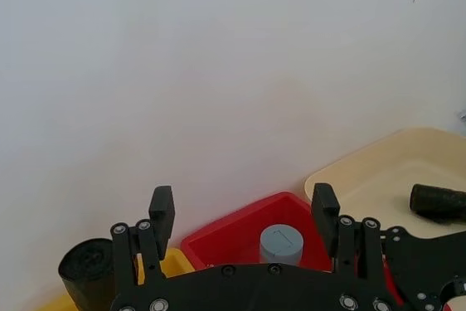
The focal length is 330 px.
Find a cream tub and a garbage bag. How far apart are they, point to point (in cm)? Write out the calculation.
Cream tub: at (384, 163), depth ≈ 57.9 cm
Garbage bag: at (446, 202), depth ≈ 47.7 cm
Difference in the image plane ≈ 7.2 cm
Depth difference = 57.9 − 47.7 = 10.2 cm
Total distance = √(difference in the image plane² + depth difference²) = √(7.2² + 10.2²) = 12.5 cm
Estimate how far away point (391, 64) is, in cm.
50.2
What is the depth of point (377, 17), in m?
0.439
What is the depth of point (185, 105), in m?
0.339
